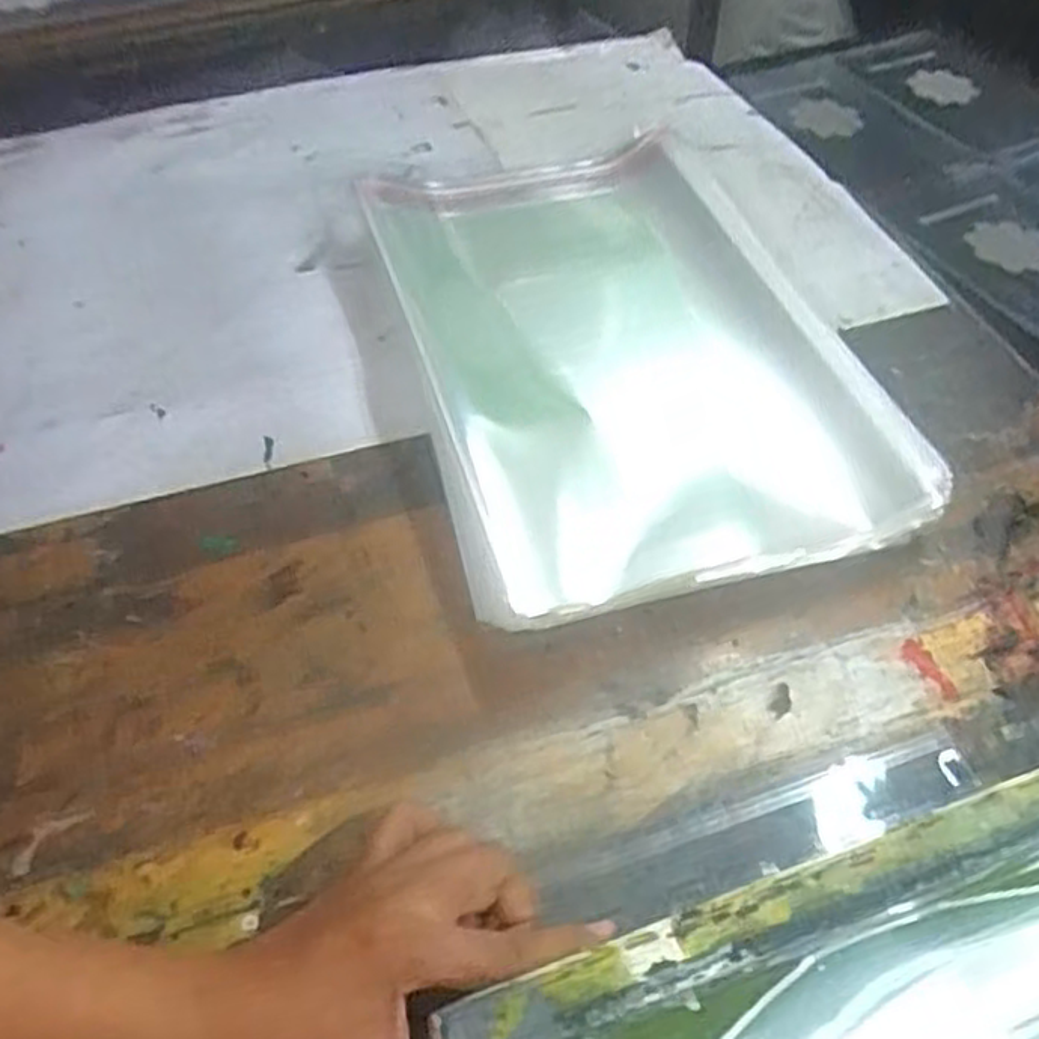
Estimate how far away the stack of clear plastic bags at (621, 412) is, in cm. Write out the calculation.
Edge pixels: (471, 601), (950, 471)
Physical span ≈ 33.3 cm
Span in the image = sqrt((950 - 471)^2 + (601 - 471)^2) = 496 px
Focal length ≈ 950 px
Depth = focal length * physical span / span in the image = 950 * 33.3 / 496 = 63.8 cm
